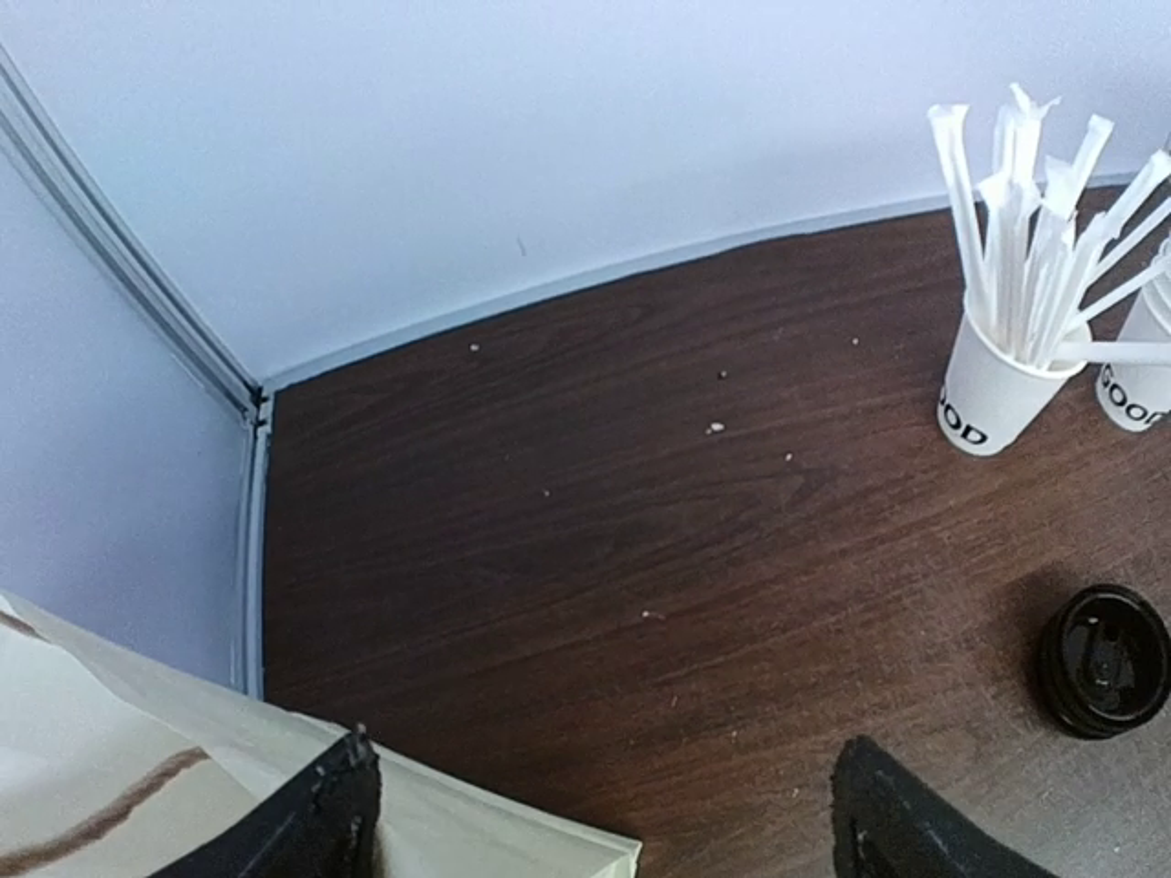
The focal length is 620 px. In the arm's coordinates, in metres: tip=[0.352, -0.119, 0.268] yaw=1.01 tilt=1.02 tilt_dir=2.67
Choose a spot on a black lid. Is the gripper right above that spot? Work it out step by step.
Black lid: at (1104, 657)
Spot straight below the gripper: (670, 809)
Offset right in the image ~ 0.265 m
Offset up in the image ~ 0.047 m
Image right, in the arm's axes = (cos(yaw), sin(yaw)) = (cos(1.01), sin(1.01)) = (0.532, 0.847)
Image up, in the arm's axes = (-sin(yaw), cos(yaw)) = (-0.847, 0.532)
Move = offset right * image right + offset up * image up = 0.265 * (0.532, 0.847) + 0.047 * (-0.847, 0.532) = (0.101, 0.249) m
New position = tip + move = (0.352, -0.119) + (0.101, 0.249) = (0.453, 0.130) m
Distance to move = sqrt(0.101**2 + 0.249**2) = 0.269 m
Lined up (within 0.02 m)? 0.269 >= 0.02, so no
